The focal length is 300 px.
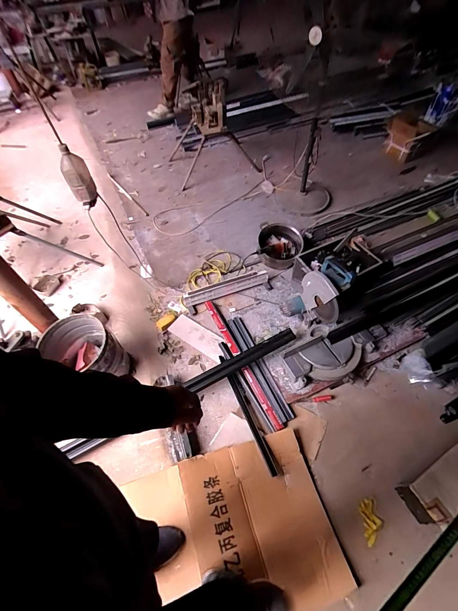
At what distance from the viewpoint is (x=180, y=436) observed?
1303mm

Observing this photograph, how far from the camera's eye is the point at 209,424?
4.519 feet

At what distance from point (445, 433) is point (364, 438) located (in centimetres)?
34.5

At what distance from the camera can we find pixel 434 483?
42.51 inches

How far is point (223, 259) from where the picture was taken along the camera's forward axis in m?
1.939

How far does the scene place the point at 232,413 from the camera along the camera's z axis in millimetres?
1411

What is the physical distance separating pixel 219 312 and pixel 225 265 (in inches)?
13.54

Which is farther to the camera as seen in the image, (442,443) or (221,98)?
(221,98)

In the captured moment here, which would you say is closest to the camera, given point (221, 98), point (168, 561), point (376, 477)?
point (168, 561)

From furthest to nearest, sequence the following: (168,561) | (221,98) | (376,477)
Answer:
(221,98) → (376,477) → (168,561)

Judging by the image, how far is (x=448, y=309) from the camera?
165.6 centimetres

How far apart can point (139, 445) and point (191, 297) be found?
0.785 meters

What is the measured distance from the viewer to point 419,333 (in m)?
1.578

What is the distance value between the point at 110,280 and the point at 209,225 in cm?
76.5

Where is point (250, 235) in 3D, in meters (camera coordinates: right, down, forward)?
(0.141, -0.464, 2.013)

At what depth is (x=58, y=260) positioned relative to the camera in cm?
185.4

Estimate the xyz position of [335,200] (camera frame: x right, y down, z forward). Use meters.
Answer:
(0.821, -0.812, 2.331)

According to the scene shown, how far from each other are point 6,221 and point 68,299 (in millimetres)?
482

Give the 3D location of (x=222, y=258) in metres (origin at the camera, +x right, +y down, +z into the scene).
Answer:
(-0.040, -0.299, 1.941)

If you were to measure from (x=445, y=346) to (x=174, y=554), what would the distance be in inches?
59.38

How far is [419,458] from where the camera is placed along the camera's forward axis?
4.300 feet

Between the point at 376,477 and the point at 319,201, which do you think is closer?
the point at 376,477

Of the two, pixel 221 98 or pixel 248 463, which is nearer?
pixel 248 463
